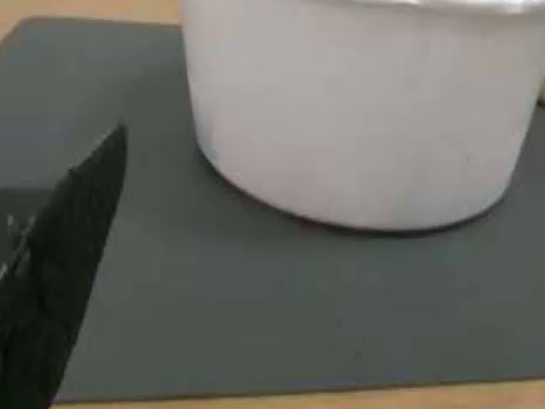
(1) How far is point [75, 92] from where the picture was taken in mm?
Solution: Estimated at 393 millimeters.
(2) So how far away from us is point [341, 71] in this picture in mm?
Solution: Depth: 236 millimeters.
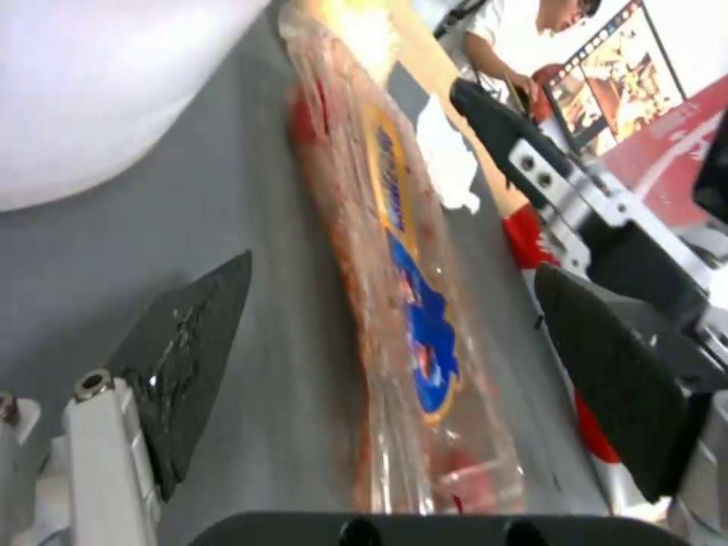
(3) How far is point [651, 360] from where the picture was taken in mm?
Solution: Estimated at 79 millimeters.
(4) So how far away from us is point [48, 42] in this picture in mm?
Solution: Depth: 63 millimeters.
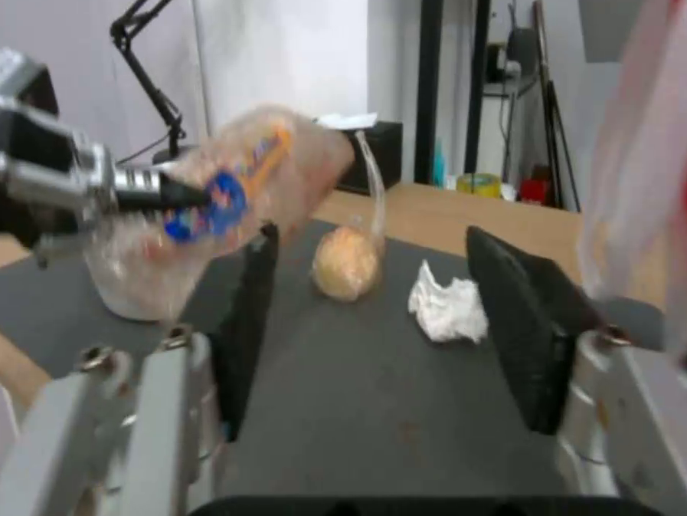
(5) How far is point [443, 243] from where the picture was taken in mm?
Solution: Estimated at 573 millimeters.
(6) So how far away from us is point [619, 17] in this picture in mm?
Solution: Depth: 1399 millimeters.
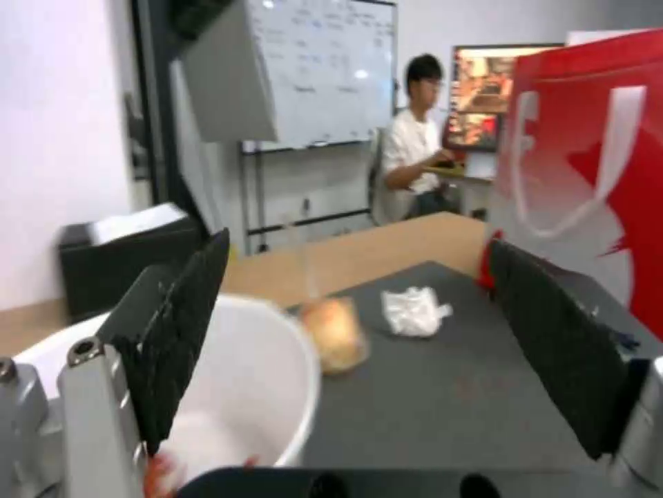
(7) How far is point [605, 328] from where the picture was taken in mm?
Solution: Estimated at 77 millimeters.
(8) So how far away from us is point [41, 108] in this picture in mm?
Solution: Depth: 558 millimeters.
